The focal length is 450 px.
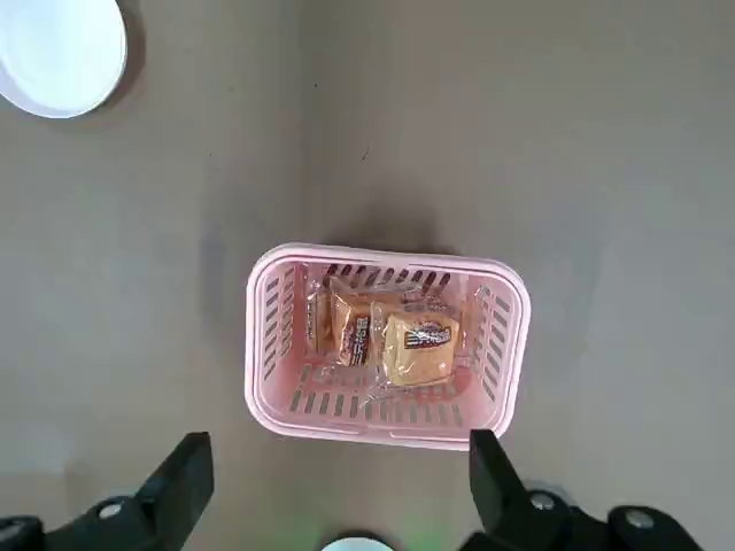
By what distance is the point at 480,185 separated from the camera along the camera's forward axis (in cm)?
54.7

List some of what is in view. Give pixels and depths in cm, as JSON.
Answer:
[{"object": "small pink basket", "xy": [269, 343], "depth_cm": 47.5}]

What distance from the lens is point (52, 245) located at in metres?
0.582

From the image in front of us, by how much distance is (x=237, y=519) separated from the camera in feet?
2.180

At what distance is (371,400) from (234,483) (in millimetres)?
291

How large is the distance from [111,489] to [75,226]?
1.291 ft

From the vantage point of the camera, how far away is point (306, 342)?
56.1cm

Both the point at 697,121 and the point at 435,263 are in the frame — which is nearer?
the point at 435,263

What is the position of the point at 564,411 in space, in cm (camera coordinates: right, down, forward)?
(26.9, 18.4, 60.8)

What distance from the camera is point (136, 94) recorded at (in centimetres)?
53.9

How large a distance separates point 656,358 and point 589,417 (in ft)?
0.384

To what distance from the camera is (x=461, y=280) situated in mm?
571

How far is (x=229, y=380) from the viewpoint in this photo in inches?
24.29

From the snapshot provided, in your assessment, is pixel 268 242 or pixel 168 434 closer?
pixel 268 242

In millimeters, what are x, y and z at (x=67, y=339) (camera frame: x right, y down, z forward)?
(-417, 85, 609)

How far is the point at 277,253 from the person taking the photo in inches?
16.59

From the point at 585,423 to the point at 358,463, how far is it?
321 mm

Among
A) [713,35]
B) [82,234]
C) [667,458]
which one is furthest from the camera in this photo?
[667,458]
